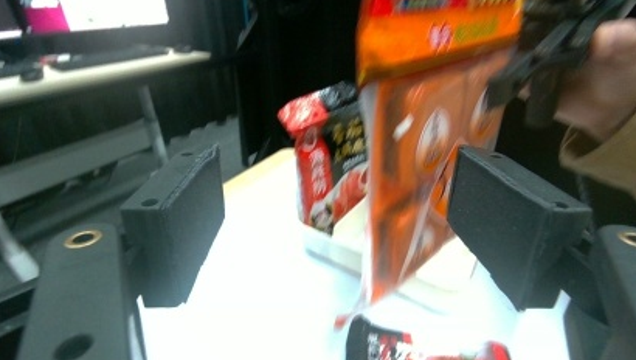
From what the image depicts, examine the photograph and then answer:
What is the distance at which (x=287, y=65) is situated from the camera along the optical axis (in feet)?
5.127

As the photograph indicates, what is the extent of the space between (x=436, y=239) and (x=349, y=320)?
184 mm

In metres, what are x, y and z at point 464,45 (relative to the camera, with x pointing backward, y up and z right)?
(-0.188, 0.075, 0.082)

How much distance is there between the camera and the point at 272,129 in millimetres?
1667

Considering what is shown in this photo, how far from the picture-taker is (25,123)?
1.674 meters

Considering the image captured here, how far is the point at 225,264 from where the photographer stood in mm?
451

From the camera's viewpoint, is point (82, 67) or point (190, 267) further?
point (82, 67)

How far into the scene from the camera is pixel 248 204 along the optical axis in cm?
57.8

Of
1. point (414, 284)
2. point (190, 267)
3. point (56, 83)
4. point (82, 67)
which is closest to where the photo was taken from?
point (190, 267)

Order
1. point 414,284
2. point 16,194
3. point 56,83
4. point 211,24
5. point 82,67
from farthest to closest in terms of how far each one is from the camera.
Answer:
point 211,24 > point 16,194 > point 82,67 > point 56,83 > point 414,284

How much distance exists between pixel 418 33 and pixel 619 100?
0.240 metres

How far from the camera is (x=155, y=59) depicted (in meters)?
1.381

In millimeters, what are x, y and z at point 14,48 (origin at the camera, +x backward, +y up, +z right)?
(-1467, 578, -1338)

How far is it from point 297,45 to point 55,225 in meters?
1.480

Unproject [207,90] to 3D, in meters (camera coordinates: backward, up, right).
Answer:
(-2.624, 0.697, -0.868)

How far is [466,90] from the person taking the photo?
201 mm

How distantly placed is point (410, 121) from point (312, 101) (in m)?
0.222

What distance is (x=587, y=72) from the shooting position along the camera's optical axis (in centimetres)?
27.6

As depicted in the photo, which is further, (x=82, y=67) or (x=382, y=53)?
(x=82, y=67)

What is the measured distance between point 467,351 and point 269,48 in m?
1.415

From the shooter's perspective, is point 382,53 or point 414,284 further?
point 414,284

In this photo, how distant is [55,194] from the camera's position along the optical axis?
6.231ft

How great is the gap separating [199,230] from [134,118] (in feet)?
7.879
